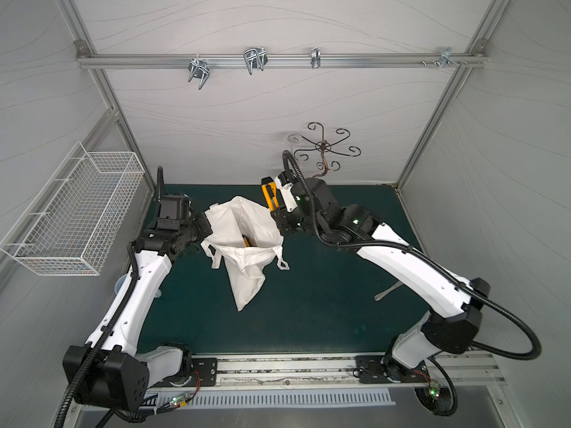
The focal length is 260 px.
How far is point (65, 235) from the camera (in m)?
0.679
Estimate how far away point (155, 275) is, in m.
0.484
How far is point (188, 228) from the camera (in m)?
0.646
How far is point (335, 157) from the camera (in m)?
0.896
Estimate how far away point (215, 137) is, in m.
1.087
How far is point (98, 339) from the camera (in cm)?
39.2
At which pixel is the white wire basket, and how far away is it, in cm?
(71, 227), 69.6 cm
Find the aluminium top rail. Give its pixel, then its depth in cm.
(83, 61), 79.0 cm
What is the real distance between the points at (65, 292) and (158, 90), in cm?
70.0
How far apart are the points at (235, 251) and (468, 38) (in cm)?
96.8
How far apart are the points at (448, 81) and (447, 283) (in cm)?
81.2
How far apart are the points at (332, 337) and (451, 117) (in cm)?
87.9
